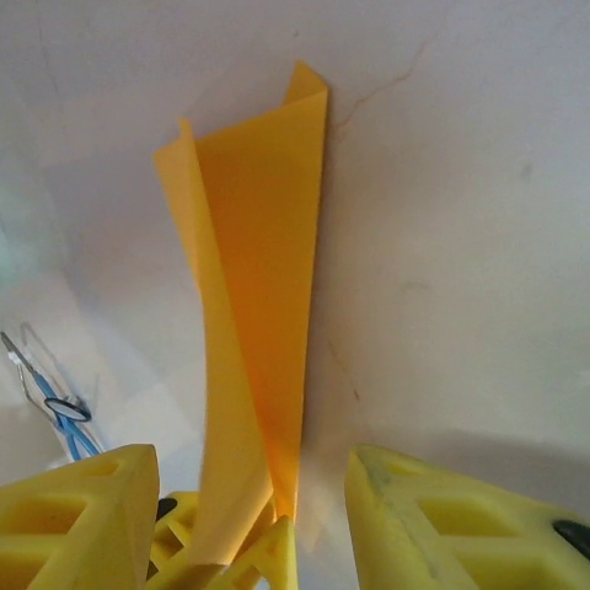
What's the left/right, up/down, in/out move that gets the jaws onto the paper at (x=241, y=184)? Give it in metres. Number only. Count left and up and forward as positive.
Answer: [+0.003, +0.038, +0.071]
